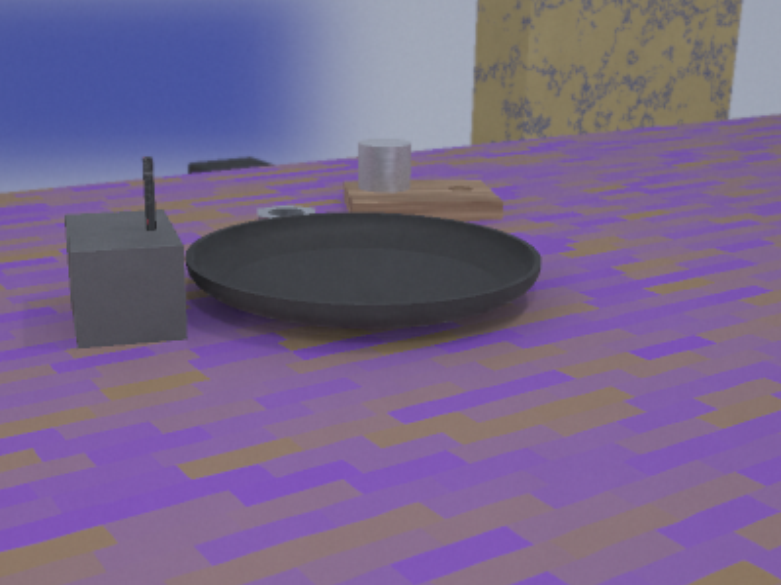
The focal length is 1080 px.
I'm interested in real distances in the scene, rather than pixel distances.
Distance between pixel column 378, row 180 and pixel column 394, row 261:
0.138m
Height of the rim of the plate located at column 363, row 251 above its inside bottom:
0.015m
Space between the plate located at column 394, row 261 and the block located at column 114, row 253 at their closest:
0.007m
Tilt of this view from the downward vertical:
73°
